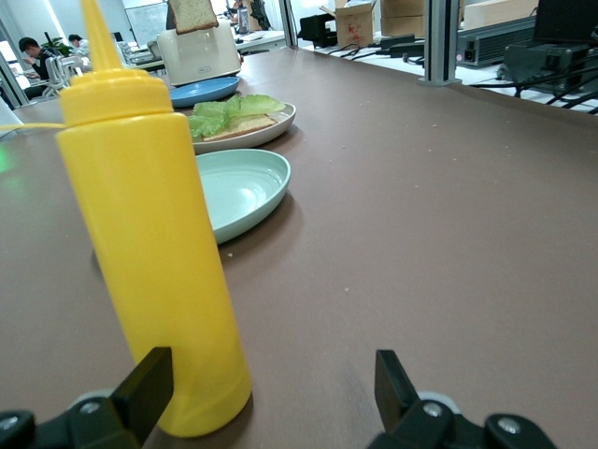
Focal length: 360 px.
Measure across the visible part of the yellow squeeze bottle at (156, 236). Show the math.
Actual size ~ 16.8 cm
Edge pixels: (85, 22), (220, 425)
Size in the image = sqrt((220 - 85)**2 + (425 - 22)**2) = 425 px
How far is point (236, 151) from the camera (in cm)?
43.3
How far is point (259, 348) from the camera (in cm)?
20.9
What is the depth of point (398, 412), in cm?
11.5
